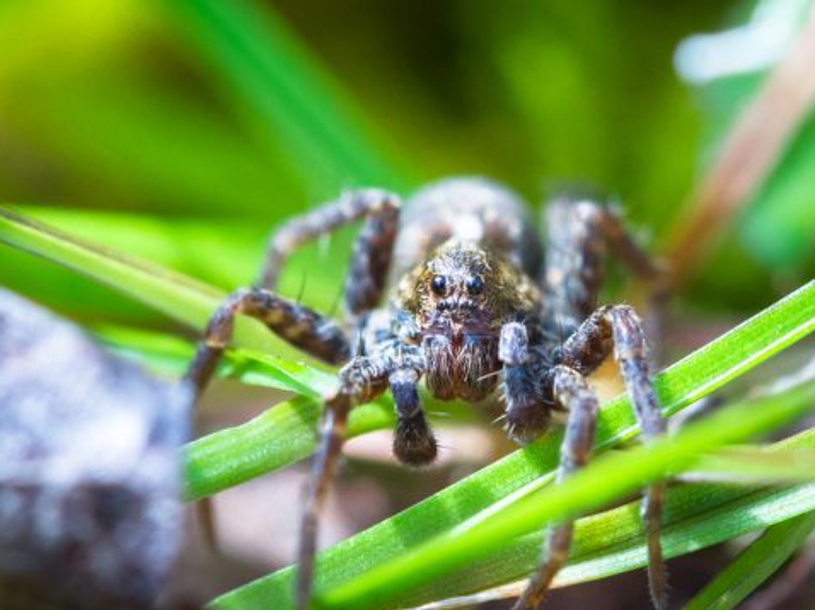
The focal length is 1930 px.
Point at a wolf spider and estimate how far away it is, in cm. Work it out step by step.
Location: (464, 341)
Edges: (265, 270), (658, 408)
Span in pixels = sqrt((658 - 265)^2 + (408 - 270)^2) = 417 px
True span ≈ 1.3 cm
Distance = focal length * true span / span in pixels = 1930 * 1.3 / 417 = 6.0 cm
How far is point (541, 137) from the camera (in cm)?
8.0
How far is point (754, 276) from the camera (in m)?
0.075
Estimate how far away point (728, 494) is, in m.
0.049
